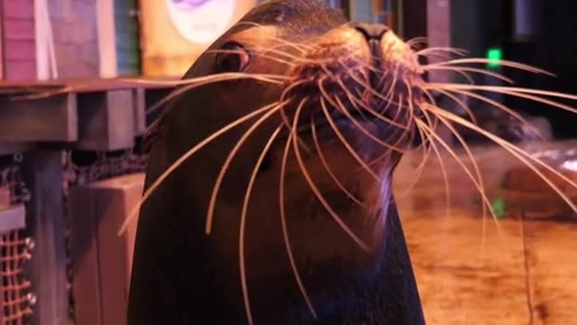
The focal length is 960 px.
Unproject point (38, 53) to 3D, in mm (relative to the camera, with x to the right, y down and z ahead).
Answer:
(-811, -352, 3119)

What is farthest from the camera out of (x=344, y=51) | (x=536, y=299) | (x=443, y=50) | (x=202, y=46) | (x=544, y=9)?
(x=544, y=9)

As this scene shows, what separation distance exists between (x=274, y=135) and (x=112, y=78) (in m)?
1.37

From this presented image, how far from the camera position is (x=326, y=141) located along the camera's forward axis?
1053mm

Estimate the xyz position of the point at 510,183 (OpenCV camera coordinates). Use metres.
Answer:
(1.24, 0.12, 5.38)

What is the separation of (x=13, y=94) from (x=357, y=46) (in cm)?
118

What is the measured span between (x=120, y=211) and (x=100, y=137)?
29cm

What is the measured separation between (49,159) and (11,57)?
0.81 m

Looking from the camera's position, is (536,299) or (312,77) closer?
(312,77)

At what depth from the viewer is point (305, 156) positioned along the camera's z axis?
3.50ft

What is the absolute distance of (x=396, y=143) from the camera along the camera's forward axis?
1.05 meters

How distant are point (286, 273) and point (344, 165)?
0.15 meters

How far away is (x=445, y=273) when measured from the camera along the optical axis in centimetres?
348

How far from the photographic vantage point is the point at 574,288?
3.31 meters

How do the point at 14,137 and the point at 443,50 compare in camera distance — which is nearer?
the point at 443,50

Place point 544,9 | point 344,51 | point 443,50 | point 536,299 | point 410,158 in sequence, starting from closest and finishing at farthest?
point 344,51
point 443,50
point 410,158
point 536,299
point 544,9

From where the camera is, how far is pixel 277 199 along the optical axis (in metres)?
1.10

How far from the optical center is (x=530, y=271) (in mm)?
3543

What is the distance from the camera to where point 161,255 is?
1.20 meters

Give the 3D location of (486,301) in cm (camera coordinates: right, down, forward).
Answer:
(65, 46, 315)

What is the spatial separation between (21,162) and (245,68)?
1285 millimetres

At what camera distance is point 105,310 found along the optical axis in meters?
2.37
